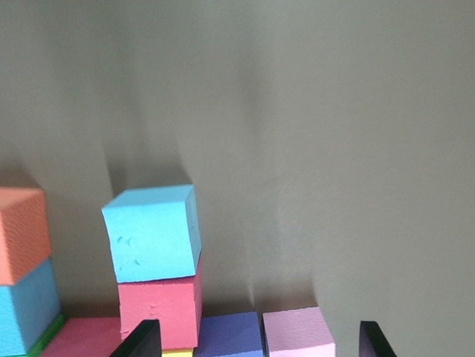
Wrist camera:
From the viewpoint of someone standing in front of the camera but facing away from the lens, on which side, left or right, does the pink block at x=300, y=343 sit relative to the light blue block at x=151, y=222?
right

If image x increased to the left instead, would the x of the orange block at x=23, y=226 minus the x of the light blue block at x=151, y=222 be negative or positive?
positive

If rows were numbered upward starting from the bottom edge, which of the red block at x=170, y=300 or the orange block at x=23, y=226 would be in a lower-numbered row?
the red block

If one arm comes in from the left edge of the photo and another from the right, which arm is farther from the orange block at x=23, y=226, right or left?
right

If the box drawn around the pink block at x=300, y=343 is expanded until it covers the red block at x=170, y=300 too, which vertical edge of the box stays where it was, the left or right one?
right

